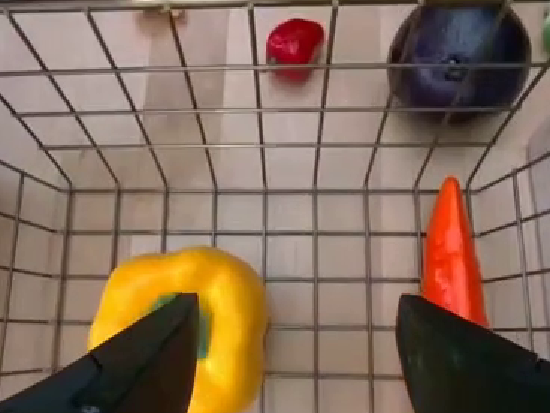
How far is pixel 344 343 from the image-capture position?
256 mm

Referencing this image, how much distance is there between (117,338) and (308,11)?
28.1cm

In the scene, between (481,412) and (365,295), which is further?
(365,295)

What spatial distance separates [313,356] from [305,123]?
5.29 inches

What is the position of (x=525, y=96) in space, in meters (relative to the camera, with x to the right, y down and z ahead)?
(0.106, -0.046, 0.211)

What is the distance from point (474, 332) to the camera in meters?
0.08

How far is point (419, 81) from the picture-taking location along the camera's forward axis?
10.02 inches

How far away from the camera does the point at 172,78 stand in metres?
0.30

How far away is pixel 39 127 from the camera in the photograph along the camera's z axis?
29.6 cm

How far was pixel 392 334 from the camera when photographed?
0.26 meters

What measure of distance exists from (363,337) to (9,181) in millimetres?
226

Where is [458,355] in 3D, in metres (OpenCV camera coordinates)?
(0.030, 0.024, 0.079)

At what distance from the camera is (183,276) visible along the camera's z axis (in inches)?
7.69

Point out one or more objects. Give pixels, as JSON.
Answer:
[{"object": "square wire basket", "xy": [226, 123]}]

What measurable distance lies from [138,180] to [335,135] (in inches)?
4.70

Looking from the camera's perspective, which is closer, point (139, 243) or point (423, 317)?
point (423, 317)

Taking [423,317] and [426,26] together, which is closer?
[423,317]

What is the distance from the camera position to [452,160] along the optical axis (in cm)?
28.3
